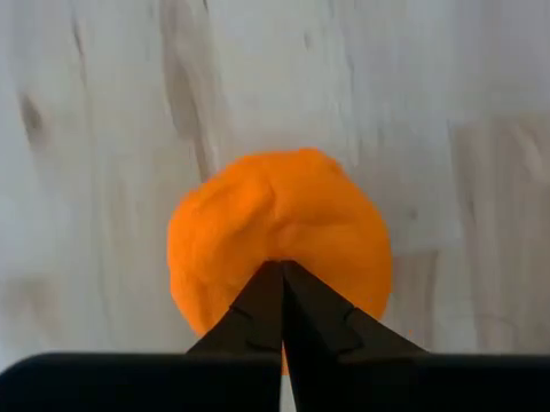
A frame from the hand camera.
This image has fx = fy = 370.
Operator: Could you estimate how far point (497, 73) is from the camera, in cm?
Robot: 14.6 cm
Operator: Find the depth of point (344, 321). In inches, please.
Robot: 2.8 in
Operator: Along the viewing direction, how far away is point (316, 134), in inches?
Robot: 5.8 in
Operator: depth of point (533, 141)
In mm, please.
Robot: 150 mm
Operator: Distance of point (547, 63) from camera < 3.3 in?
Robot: no
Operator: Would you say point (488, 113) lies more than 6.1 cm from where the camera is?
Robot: yes
